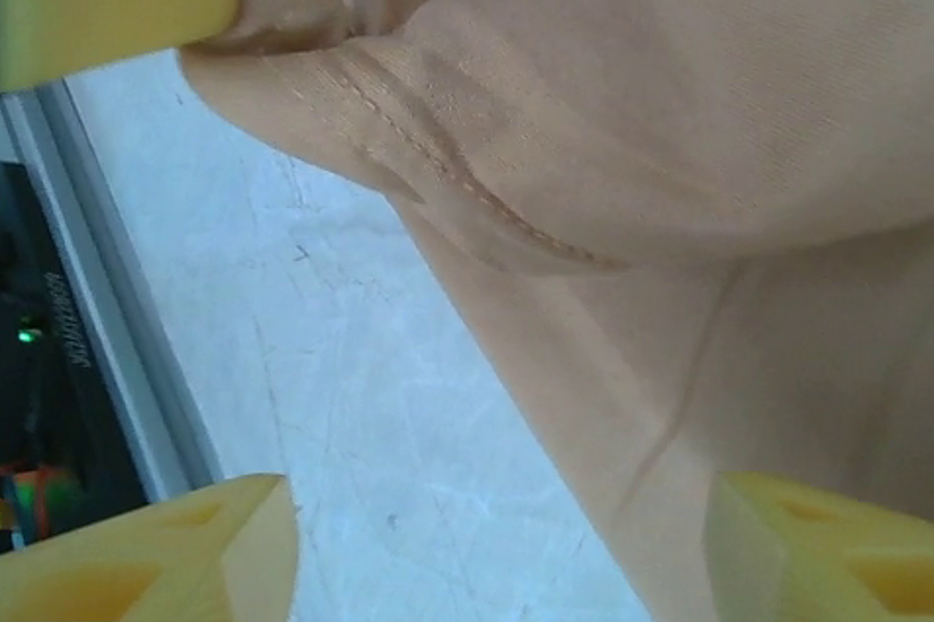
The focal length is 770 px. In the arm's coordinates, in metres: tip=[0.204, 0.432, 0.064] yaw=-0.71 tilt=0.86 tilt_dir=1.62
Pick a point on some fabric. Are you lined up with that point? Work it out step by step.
Fabric: at (717, 57)
Spot straight below the gripper: (684, 452)
Offset right in the picture ≈ 0.022 m
Offset up in the picture ≈ 0.057 m
Picture right, in the arm's axes = (cos(yaw), sin(yaw)) = (cos(-0.71), sin(-0.71)) = (0.758, -0.652)
Picture up, in the arm's axes = (-sin(yaw), cos(yaw)) = (0.652, 0.758)
Move = offset right × picture right + offset up × picture up = 0.022 × (0.758, -0.652) + 0.057 × (0.652, 0.758) = (0.054, 0.029) m
Goal = tip + move = (0.204, 0.432) + (0.054, 0.029) = (0.258, 0.461) m
Length of the move = √(0.054² + 0.029²) = 0.061 m
Lined up (within 0.02 m)? 0.061 ≥ 0.02, so no
